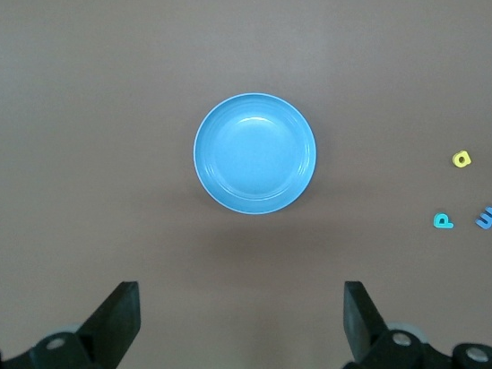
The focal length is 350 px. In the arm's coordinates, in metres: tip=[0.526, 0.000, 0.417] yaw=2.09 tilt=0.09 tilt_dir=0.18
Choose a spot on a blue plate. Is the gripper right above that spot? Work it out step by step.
Blue plate: at (254, 144)
Going straight down, the gripper lands at: (265, 152)
Error right in the picture ≈ -0.018 m
Error up in the picture ≈ 0.014 m
Picture right, in the arm's axes = (cos(yaw), sin(yaw)) = (cos(2.09), sin(2.09)) = (-0.496, 0.868)
Picture up, in the arm's axes = (-sin(yaw), cos(yaw)) = (-0.868, -0.496)
Move = error right × picture right + error up × picture up = -0.018 × (-0.496, 0.868) + 0.014 × (-0.868, -0.496) = (-0.003, -0.023) m
Target = tip + move = (0.526, 0.000) + (-0.003, -0.023) = (0.523, -0.023) m
Length of the move = √((-0.003)² + (-0.023)²) = 0.023 m
Lined up (within 0.02 m)? 0.023 ≥ 0.02, so no
